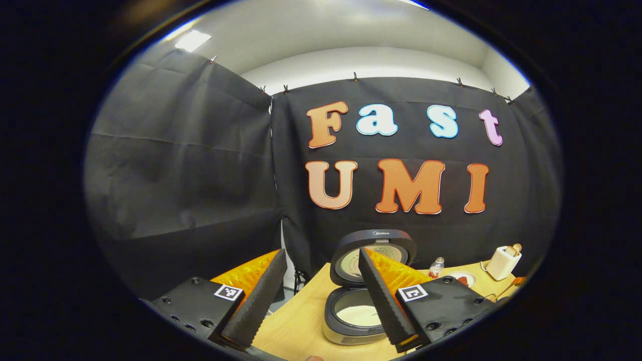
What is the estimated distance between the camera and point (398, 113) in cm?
70.7

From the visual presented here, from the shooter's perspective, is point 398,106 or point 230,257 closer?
point 230,257

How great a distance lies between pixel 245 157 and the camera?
771mm

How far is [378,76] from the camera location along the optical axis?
28.99 inches

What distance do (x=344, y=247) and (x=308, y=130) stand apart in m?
0.76

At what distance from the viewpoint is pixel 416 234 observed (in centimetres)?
68.5

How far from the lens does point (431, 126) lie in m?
0.65

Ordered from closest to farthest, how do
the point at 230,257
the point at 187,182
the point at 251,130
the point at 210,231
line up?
the point at 187,182
the point at 210,231
the point at 230,257
the point at 251,130

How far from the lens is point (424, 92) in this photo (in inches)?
25.18

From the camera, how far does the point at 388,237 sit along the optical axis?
0.30 meters

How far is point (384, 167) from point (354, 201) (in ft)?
0.81

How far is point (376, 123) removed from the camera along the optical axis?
2.467 ft

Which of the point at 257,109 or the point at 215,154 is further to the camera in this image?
the point at 257,109

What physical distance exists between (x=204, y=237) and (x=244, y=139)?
590mm

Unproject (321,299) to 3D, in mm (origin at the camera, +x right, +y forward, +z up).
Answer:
(4, 495, -550)

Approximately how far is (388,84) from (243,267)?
1.06m

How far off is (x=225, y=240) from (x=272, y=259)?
677 mm

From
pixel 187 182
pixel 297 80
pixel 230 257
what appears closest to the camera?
pixel 187 182

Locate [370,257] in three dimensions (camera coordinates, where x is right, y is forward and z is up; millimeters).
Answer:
(45, 126, -77)

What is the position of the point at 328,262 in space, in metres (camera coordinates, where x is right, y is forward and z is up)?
(0.050, 0.897, -0.578)

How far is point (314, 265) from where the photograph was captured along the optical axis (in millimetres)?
1010

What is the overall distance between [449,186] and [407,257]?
1.862 ft

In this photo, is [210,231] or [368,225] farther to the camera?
[368,225]
